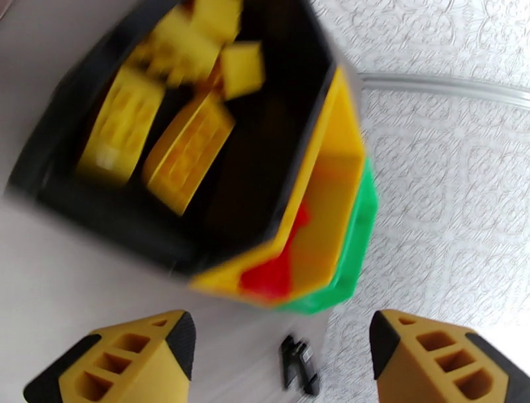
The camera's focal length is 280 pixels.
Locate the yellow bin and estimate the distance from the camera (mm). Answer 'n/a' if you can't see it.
(332, 192), 271 mm

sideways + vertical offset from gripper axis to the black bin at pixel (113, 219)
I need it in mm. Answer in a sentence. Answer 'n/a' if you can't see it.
The end effector points straight at the black bin at pixel (113, 219) after shifting 67 mm to the left and 30 mm up.

